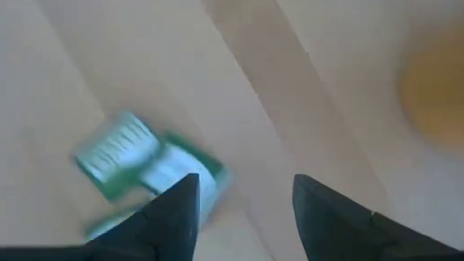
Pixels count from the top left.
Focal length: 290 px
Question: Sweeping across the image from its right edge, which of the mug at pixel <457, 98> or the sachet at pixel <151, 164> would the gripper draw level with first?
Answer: The mug.

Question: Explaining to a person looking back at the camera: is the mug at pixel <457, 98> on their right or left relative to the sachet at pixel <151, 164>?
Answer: Left.

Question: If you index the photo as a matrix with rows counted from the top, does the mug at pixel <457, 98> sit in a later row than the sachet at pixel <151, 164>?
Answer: No.

